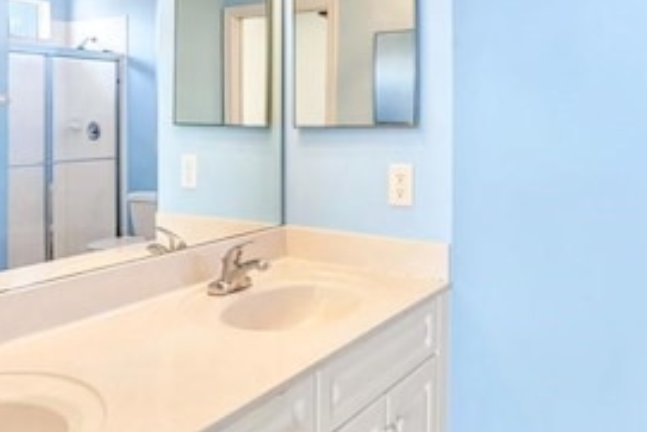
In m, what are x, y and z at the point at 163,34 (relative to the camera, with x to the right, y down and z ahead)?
(-0.43, -0.49, 1.69)

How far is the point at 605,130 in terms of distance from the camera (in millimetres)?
1789

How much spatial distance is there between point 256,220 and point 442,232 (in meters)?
0.54

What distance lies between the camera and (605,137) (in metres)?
1.79

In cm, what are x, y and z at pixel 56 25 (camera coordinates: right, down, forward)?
(-59, -42, 138)

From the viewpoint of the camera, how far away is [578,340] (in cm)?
186

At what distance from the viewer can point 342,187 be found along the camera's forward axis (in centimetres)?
190

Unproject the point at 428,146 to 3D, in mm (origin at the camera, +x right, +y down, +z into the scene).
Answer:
(279, -192, 1741)

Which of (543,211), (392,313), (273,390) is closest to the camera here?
(273,390)

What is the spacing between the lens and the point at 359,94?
5.95 ft

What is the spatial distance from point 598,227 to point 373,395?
0.82 meters

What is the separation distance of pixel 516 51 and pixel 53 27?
45.5 inches

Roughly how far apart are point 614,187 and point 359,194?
27.5 inches

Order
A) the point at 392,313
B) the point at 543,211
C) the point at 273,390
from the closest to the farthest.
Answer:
1. the point at 273,390
2. the point at 392,313
3. the point at 543,211

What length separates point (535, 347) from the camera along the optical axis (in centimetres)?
184

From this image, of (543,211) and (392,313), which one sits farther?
(543,211)

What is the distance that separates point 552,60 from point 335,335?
0.96 meters

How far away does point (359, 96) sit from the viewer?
5.95ft

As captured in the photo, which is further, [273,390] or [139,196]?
[139,196]

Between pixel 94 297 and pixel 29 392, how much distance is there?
395mm

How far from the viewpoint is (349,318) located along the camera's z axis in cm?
147

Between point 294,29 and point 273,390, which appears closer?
point 273,390

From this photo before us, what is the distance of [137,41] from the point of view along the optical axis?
161cm
